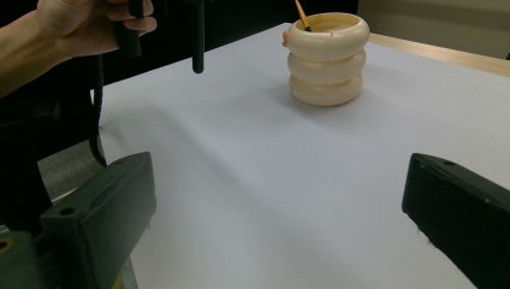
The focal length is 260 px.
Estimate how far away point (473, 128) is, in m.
0.282
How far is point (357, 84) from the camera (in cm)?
34.6
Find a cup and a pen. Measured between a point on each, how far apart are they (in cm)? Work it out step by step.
Cup: at (326, 58), depth ≈ 30.8 cm
Pen: at (304, 25), depth ≈ 34.5 cm
Offset in the image plane ≈ 5.8 cm
Depth offset = 34.5 - 30.8 = 3.7 cm
Distance = sqrt(offset in the image plane^2 + depth offset^2) = sqrt(5.8^2 + 3.7^2) = 6.9 cm
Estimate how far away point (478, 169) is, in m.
0.241
